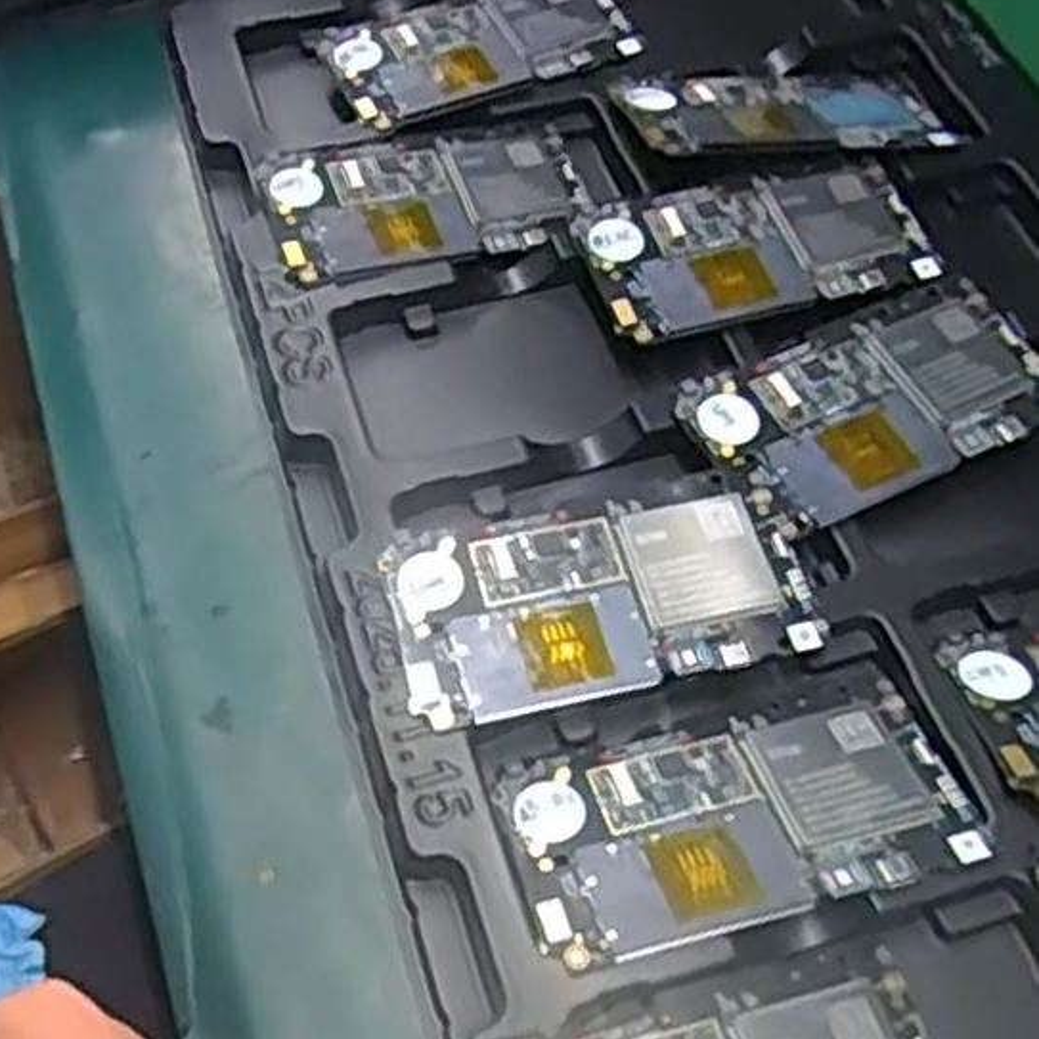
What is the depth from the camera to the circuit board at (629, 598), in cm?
39.0
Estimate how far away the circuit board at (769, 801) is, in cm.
35.9
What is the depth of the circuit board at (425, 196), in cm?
49.4
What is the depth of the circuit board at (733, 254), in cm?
47.4
